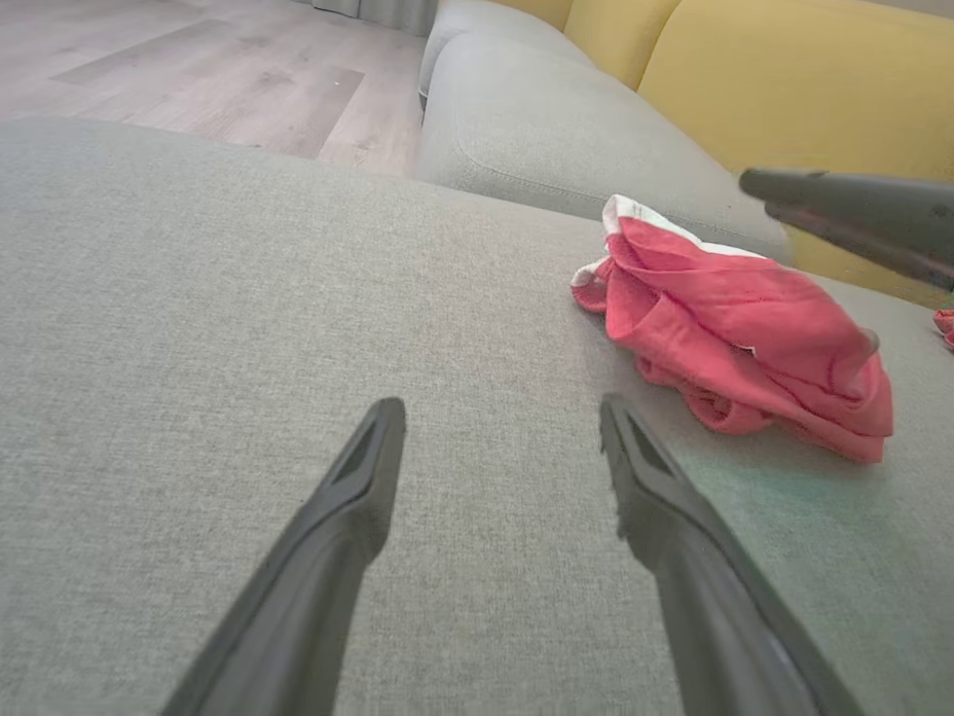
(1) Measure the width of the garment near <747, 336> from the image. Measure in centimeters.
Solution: 9.0 cm
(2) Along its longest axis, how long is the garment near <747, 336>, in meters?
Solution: 0.181 m
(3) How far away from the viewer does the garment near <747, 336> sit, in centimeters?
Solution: 24.0 cm
